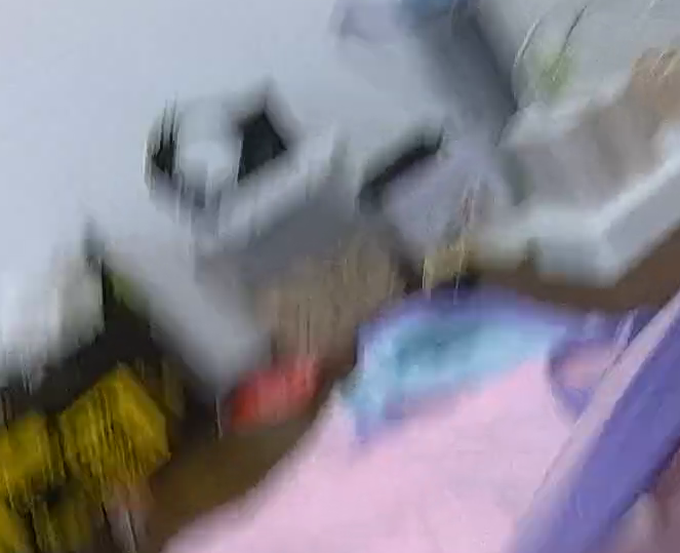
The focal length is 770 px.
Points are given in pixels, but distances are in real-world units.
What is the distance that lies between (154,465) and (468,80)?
0.382 m

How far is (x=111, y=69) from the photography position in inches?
20.98

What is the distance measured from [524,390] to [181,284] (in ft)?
1.159

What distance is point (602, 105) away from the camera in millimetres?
403

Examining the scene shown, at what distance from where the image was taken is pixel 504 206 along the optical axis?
0.563 m

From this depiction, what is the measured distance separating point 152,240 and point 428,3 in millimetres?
276

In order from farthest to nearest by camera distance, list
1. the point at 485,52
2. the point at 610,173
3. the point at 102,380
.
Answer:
the point at 485,52 → the point at 102,380 → the point at 610,173

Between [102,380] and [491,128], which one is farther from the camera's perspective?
[491,128]

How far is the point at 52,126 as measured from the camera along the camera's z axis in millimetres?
525

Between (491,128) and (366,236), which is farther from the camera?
(491,128)

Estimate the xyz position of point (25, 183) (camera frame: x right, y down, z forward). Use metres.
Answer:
(-0.227, -0.076, 0.523)

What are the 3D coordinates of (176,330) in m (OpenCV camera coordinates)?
(-0.121, 0.037, 0.563)

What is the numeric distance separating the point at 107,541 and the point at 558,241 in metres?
0.325

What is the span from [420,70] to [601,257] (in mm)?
265

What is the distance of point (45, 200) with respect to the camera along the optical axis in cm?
52.9

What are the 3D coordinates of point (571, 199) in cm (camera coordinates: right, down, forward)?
(13.2, -4.8, 43.1)

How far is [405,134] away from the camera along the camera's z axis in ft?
2.006

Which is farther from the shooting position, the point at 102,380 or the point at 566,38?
the point at 566,38

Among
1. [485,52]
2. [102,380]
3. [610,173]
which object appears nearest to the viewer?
[610,173]

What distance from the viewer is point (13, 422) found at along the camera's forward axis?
45.7cm

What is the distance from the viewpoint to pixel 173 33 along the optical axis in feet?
1.784

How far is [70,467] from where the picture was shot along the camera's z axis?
1.550ft

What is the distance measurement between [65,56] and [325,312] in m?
0.270
